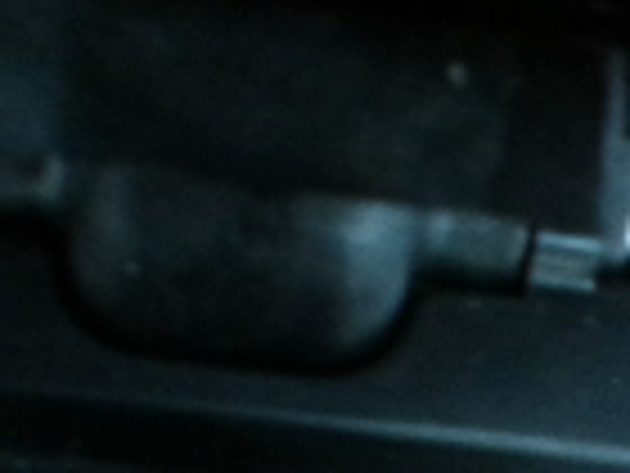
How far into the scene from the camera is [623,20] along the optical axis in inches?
4.23

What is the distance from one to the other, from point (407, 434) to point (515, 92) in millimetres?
32

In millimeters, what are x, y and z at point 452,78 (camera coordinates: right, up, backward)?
(6, 7, -63)

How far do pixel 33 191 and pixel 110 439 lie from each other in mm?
17

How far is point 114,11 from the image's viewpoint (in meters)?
0.060

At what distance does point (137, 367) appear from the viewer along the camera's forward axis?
0.284ft

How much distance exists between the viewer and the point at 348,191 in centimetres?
6.1

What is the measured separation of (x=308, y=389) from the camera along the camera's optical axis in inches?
3.44

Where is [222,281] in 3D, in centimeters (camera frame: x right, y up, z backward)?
(-0.6, -0.3, -8.5)

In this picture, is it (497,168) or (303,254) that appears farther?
(303,254)

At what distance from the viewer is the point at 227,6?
0.061m

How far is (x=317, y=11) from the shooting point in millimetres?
62

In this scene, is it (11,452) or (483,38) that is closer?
(483,38)

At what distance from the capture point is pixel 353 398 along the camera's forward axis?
88 mm

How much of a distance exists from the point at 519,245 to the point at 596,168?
0.098 feet

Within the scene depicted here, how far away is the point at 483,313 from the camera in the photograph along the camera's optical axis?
0.091 metres

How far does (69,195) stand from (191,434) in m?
0.017

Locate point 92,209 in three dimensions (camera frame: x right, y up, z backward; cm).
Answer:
(-1.4, 0.2, -8.6)

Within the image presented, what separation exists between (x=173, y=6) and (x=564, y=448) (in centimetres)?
4.3

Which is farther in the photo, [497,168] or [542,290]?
[542,290]
